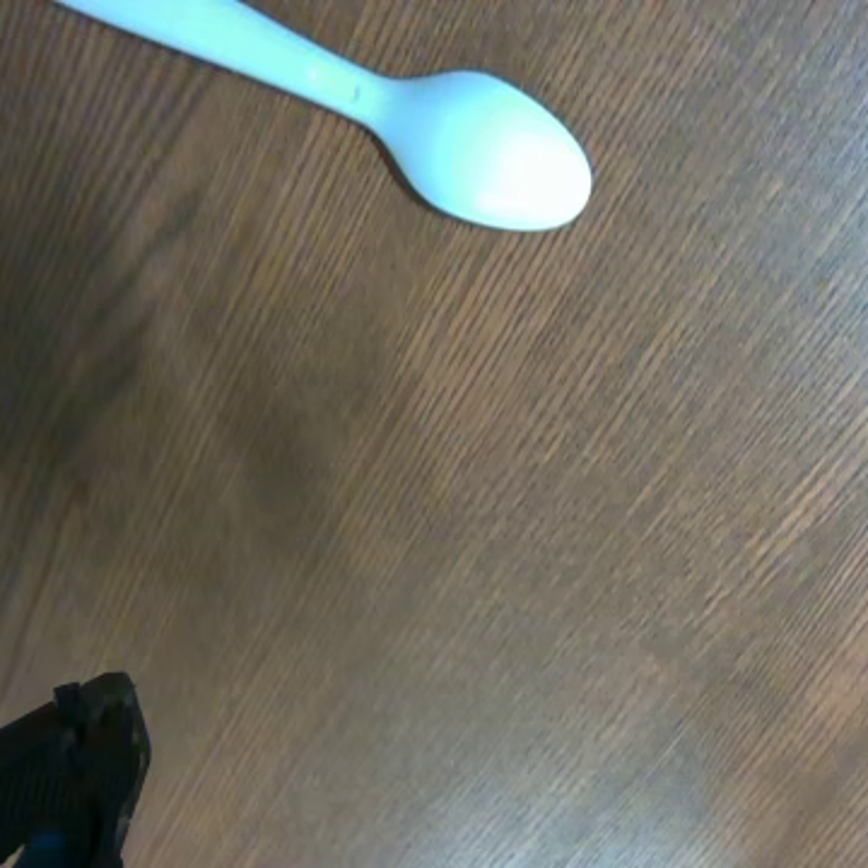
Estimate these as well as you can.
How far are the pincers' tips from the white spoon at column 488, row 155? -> About 13.9 centimetres.
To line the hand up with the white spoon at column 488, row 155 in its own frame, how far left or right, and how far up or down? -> Left: 0.9 centimetres, up: 5.3 centimetres.
